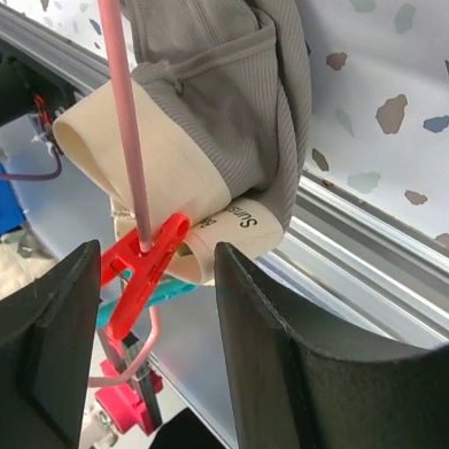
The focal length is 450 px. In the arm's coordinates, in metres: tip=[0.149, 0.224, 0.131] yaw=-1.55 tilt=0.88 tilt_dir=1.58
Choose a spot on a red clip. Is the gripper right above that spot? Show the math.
Red clip: at (124, 261)
Going straight down, the gripper lands at: (370, 100)
Error right in the image ≈ -0.008 m
Error up in the image ≈ -0.011 m
Image right, in the arm's axes = (cos(yaw), sin(yaw)) = (cos(-1.55), sin(-1.55)) = (0.021, -1.000)
Image up, in the arm's axes = (-sin(yaw), cos(yaw)) = (1.000, 0.021)
Move = error right × image right + error up × image up = -0.008 × (0.021, -1.000) + (-0.011) × (1.000, 0.021) = (-0.011, 0.008) m
Goal = tip + move = (0.149, 0.224) + (-0.011, 0.008) = (0.138, 0.232) m
Length of the move = √((-0.011)² + 0.008²) = 0.014 m
Lined up (within 0.02 m)? 0.014 < 0.02, so yes
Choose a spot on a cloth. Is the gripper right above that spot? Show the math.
Cloth: at (222, 75)
Going straight down, the gripper lands at: (370, 100)
Error right in the image ≈ -0.047 m
Error up in the image ≈ 0.009 m
Image right, in the arm's axes = (cos(yaw), sin(yaw)) = (cos(-1.55), sin(-1.55)) = (0.021, -1.000)
Image up, in the arm's axes = (-sin(yaw), cos(yaw)) = (1.000, 0.021)
Move = error right × image right + error up × image up = -0.047 × (0.021, -1.000) + 0.009 × (1.000, 0.021) = (0.008, 0.047) m
Goal = tip + move = (0.149, 0.224) + (0.008, 0.047) = (0.157, 0.271) m
Length of the move = √(0.008² + 0.047²) = 0.048 m
Lined up (within 0.02 m)? 0.048 ≥ 0.02, so no
